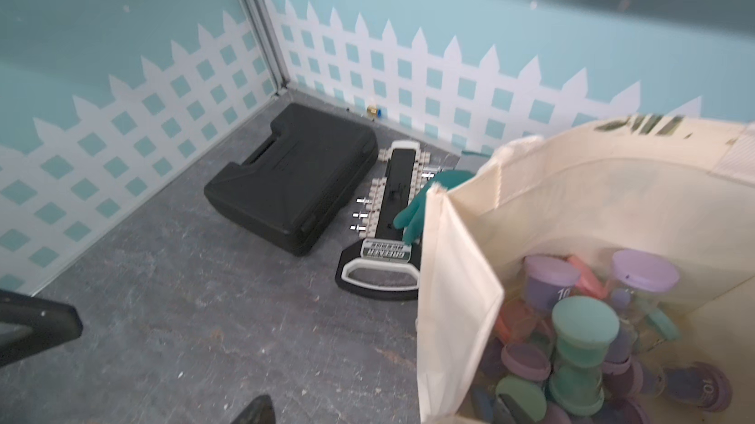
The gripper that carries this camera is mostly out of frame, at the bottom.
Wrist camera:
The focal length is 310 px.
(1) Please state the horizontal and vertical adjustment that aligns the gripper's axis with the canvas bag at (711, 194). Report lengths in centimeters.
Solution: Right 22.0 centimeters; up 2.5 centimeters.
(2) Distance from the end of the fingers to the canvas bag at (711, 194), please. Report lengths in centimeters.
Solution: Roughly 26.1 centimeters.
